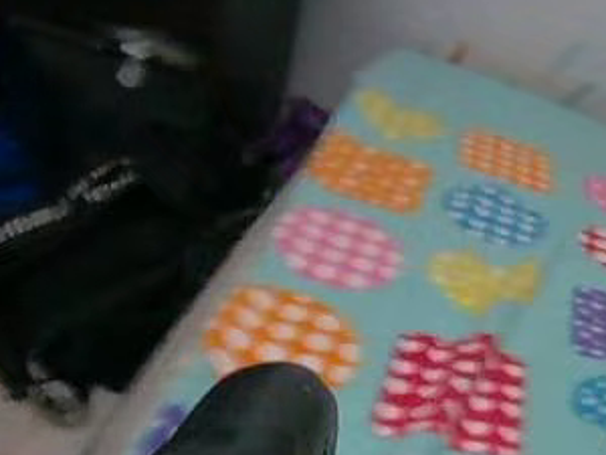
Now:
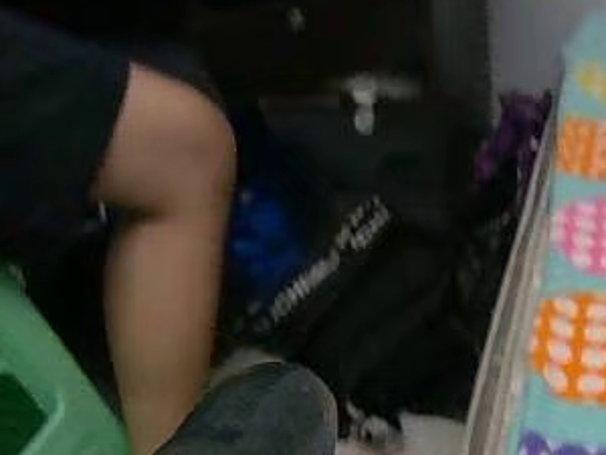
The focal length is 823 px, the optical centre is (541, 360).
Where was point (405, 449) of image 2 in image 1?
[87, 422]
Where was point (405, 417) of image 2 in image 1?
[98, 390]
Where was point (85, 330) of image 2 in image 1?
out of view
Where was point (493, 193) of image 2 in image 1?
[251, 186]
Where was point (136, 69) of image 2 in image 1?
out of view
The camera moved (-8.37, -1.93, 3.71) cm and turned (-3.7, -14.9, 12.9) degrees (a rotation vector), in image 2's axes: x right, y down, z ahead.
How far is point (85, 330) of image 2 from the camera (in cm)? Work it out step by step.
Same point in image 1: out of view, so can't triangulate
Depth by eye ≈ 88.8 cm
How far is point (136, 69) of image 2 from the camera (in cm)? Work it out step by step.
Same point in image 1: out of view, so can't triangulate
Depth by eye ≈ 79.1 cm
